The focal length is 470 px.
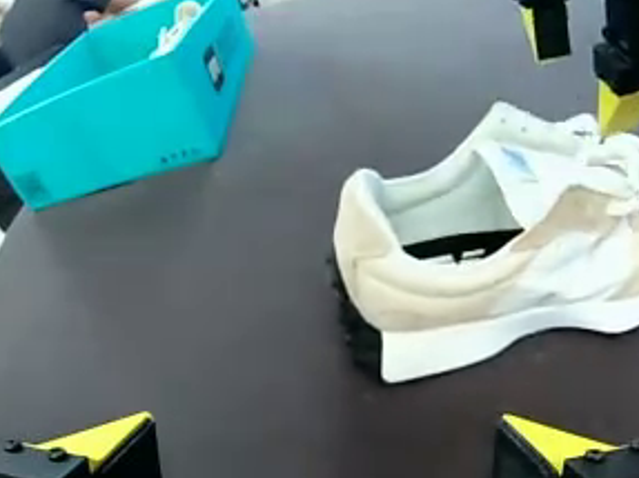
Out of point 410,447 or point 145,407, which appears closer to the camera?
point 410,447

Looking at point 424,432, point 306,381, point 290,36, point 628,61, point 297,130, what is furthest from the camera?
point 290,36

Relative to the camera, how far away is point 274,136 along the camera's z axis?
0.530 meters

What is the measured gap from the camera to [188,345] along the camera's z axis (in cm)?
34.2

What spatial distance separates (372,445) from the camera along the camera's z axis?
0.253 m

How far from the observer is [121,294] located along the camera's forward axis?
1.323 feet

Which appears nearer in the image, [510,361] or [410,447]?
[410,447]

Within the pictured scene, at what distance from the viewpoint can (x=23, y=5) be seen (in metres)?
1.453

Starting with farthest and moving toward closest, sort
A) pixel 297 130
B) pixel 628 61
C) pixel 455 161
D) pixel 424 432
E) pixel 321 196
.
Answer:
pixel 297 130 > pixel 321 196 > pixel 455 161 > pixel 424 432 > pixel 628 61

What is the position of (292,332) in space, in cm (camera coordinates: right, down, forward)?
(-1.9, 6.6, 32.7)

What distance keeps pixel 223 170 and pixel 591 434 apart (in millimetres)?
430

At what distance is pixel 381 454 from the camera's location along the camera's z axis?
0.814 feet

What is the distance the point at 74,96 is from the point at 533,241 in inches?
18.74

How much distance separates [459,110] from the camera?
1.574ft

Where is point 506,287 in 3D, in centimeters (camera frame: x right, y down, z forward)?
(9.5, 2.5, 22.5)

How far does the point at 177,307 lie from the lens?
0.374m

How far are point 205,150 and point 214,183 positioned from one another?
0.053 metres

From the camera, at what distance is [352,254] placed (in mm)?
239

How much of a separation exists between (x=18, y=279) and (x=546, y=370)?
53.5 centimetres

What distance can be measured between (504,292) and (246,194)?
296mm

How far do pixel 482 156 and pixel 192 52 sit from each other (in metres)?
0.373

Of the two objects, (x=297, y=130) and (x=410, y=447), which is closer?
(x=410, y=447)

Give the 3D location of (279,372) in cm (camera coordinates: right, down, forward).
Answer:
(-2.7, 8.9, 30.6)
